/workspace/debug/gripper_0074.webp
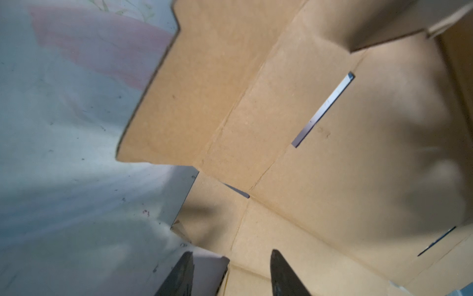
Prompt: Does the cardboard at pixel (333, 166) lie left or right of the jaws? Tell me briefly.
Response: Should be right.

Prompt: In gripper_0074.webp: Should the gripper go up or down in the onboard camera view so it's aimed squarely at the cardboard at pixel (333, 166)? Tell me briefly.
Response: In the picture, up.

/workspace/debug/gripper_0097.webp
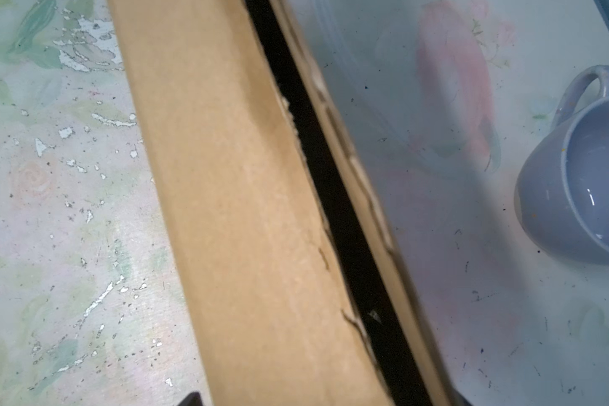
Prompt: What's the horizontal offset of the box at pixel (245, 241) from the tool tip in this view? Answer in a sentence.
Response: That's 2cm left.

